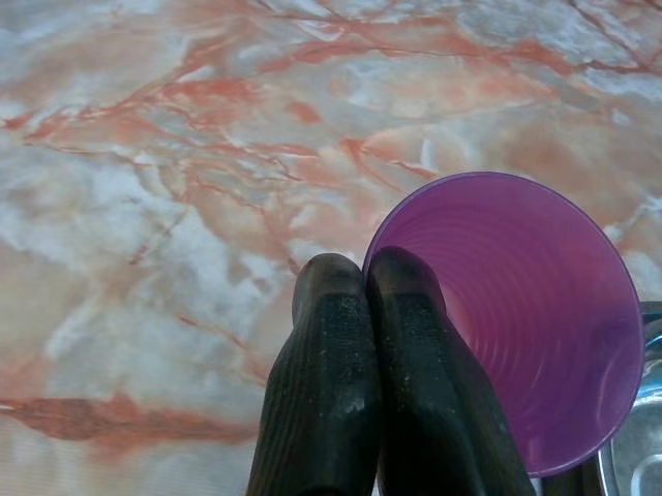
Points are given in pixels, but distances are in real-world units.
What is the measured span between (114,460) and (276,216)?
14.4cm

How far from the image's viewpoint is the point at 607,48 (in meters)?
0.45

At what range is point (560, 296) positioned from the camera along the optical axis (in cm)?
12.3

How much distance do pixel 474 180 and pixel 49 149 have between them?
25.6cm

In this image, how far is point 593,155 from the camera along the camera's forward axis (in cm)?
33.4

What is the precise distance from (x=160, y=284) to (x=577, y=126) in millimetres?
349

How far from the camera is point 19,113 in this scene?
26.6 cm

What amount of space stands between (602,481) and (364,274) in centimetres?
12.9

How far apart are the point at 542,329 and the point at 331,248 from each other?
13.5 cm

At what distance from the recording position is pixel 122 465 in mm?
169

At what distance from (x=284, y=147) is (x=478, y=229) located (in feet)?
0.60

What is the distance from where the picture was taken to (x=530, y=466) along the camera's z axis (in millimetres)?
93

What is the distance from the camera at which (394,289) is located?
0.07 meters

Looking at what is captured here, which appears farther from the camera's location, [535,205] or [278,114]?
[278,114]

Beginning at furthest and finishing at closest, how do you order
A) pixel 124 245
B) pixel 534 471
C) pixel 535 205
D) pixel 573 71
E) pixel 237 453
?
pixel 573 71, pixel 124 245, pixel 237 453, pixel 535 205, pixel 534 471

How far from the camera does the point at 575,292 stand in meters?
0.12

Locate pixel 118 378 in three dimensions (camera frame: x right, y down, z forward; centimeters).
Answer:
(-9.6, 6.0, 18.7)

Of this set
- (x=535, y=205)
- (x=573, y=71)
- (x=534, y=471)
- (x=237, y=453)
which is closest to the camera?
(x=534, y=471)

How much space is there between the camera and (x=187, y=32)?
341 mm

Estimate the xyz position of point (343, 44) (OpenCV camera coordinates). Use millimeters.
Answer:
(10, -175, 365)

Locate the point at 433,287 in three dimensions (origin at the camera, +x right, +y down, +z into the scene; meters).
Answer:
(0.018, 0.008, 0.076)

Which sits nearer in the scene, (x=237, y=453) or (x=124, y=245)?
(x=237, y=453)
